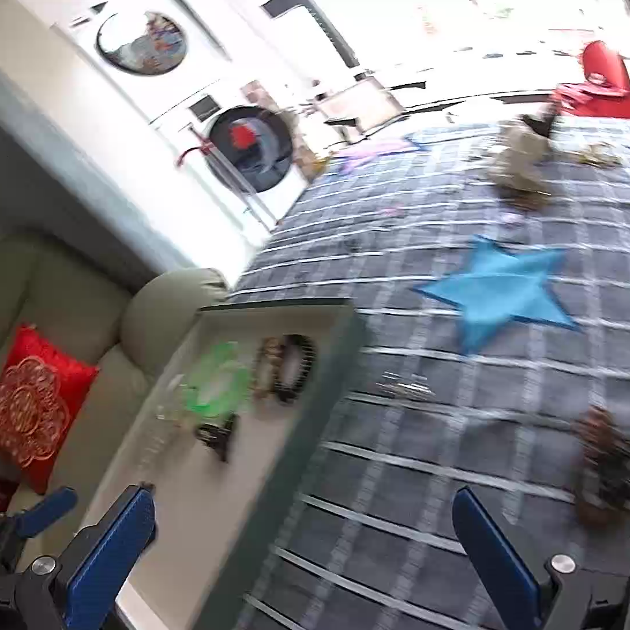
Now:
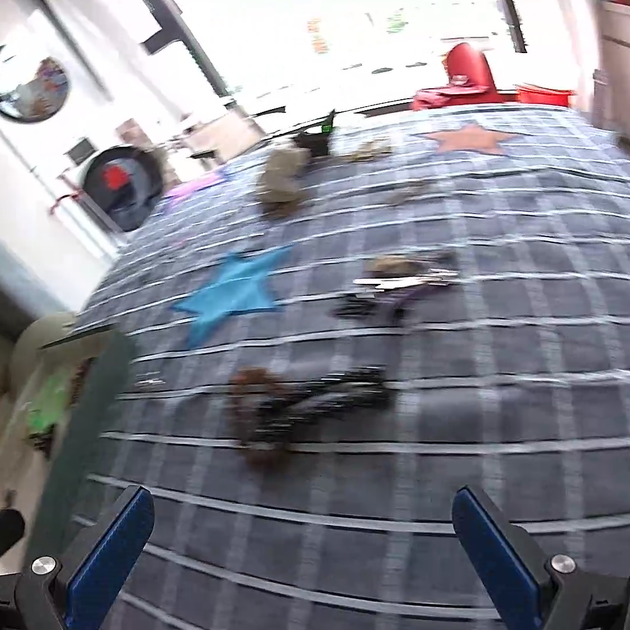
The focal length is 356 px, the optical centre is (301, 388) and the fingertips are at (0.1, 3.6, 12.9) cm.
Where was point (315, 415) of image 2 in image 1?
out of view
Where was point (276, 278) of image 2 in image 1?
[559, 286]
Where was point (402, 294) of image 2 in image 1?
out of view
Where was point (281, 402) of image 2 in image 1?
[625, 455]
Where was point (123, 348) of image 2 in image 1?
[356, 331]
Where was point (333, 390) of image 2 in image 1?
out of view
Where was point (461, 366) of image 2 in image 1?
out of view
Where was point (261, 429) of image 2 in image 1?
[605, 484]
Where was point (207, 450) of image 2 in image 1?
[515, 496]
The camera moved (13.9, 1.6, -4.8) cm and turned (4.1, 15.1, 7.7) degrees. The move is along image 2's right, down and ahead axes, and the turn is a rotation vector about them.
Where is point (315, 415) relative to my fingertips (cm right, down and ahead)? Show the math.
Match in image 1: out of view, so can't triangulate
Depth ≈ 18.8 cm
Right of the camera = (x − centre x) × depth ÷ focal length = (315 − 301) × 18.8 ÷ 356 = 0.7 cm
Down from the camera = (y − centre y) × depth ÷ focal length = (415 − 388) × 18.8 ÷ 356 = 1.4 cm
From the fingertips = (right, down, depth) − fingertips = (0.7, 1.4, 18.8) − (0.1, 3.6, 12.9) = (0.6, -2.2, 5.9) cm
Between the fingers? no
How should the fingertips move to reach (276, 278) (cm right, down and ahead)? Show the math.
Match in image 1: (559, 286)
Lens distortion: too large to triangulate
Depth ≈ 29.0 cm
Right of the camera ≈ -2.1 cm
Down from the camera ≈ -9.3 cm
From the fingertips = (right, down, depth) − fingertips = (-2.1, -9.3, 29.0) − (0.1, 3.6, 12.9) = (-2.2, -12.9, 16.1) cm
Between the fingers? no
